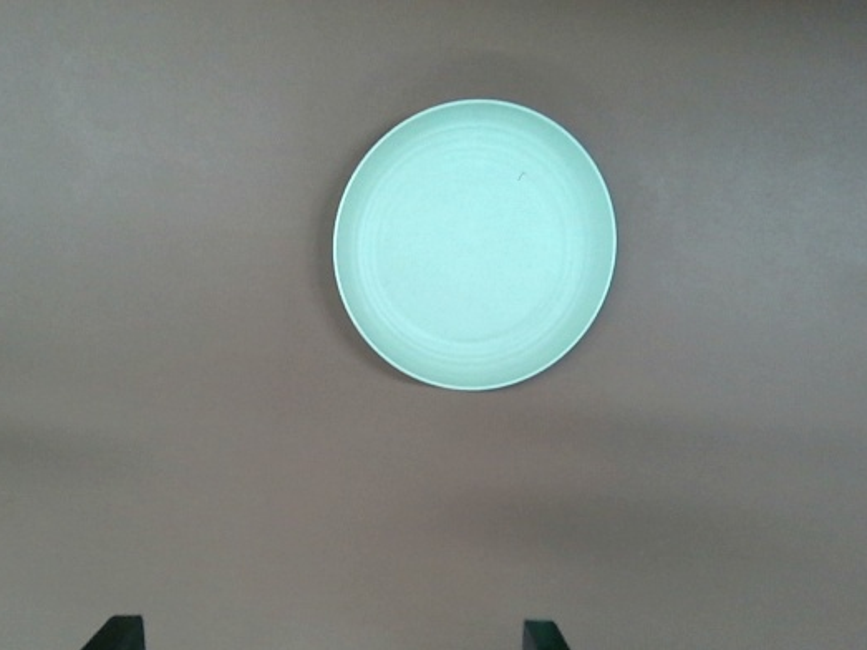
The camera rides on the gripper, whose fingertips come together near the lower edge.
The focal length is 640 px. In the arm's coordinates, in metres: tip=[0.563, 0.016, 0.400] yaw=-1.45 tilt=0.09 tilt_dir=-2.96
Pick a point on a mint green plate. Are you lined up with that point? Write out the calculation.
Mint green plate: at (474, 244)
Going straight down, the gripper lands at: (361, 376)
Offset right in the image ≈ 0.095 m
Offset up in the image ≈ 0.109 m
Image right, in the arm's axes = (cos(yaw), sin(yaw)) = (cos(-1.45), sin(-1.45)) = (0.121, -0.993)
Image up, in the arm's axes = (-sin(yaw), cos(yaw)) = (0.993, 0.121)
Move = offset right × image right + offset up × image up = 0.095 × (0.121, -0.993) + 0.109 × (0.993, 0.121) = (0.120, -0.081) m
Goal = tip + move = (0.563, 0.016) + (0.120, -0.081) = (0.683, -0.065) m
Distance to move = √(0.120² + (-0.081)²) = 0.145 m
Lined up (within 0.02 m)? 0.145 ≥ 0.02, so no
